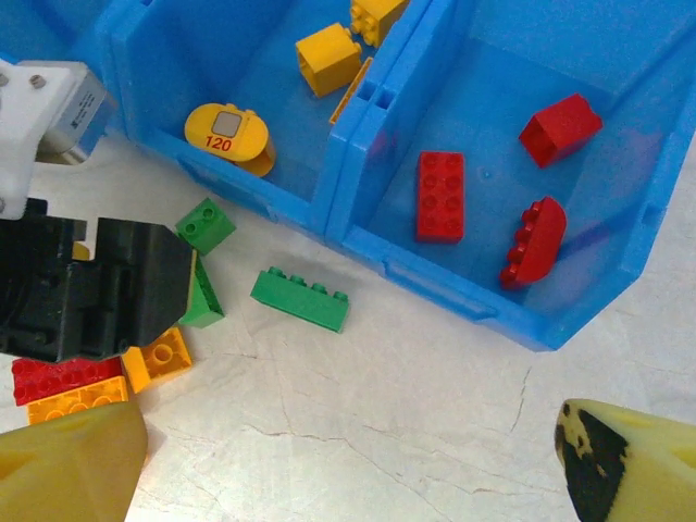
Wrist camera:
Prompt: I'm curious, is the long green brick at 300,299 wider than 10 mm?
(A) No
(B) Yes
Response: (B) Yes

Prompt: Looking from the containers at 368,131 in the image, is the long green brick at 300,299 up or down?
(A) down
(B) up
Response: (A) down

